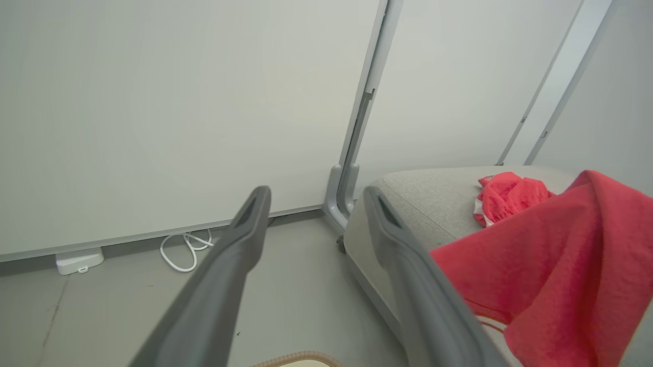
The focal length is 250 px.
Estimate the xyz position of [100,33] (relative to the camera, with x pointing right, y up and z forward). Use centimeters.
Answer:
(-39.7, 25.1, 41.3)

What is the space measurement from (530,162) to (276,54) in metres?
1.385

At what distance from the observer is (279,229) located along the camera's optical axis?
856mm

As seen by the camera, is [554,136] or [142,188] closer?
[142,188]

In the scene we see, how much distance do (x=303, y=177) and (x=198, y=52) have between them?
1.440ft

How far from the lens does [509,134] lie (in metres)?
1.304

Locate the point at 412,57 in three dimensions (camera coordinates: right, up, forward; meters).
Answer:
(0.268, 0.369, 0.769)

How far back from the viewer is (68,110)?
1.440ft

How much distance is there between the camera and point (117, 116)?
19.04 inches

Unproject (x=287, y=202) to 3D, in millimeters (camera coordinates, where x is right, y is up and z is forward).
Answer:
(-127, -85, 818)

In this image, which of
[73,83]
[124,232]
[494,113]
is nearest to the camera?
[73,83]

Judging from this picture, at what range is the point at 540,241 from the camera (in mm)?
219

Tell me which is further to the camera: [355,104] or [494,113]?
[494,113]

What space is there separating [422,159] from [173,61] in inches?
36.39

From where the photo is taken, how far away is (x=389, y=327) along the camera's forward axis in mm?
611

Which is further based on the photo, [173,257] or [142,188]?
[173,257]

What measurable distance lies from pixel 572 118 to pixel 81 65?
1.722 m

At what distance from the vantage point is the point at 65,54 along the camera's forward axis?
402 mm

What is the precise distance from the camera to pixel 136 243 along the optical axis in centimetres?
68.8

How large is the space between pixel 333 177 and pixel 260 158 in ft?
0.904

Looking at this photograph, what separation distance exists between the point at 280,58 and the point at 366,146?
1.354 ft

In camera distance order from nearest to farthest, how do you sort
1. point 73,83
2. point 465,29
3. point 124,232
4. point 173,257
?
point 73,83 → point 124,232 → point 173,257 → point 465,29

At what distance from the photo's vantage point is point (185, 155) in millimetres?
586
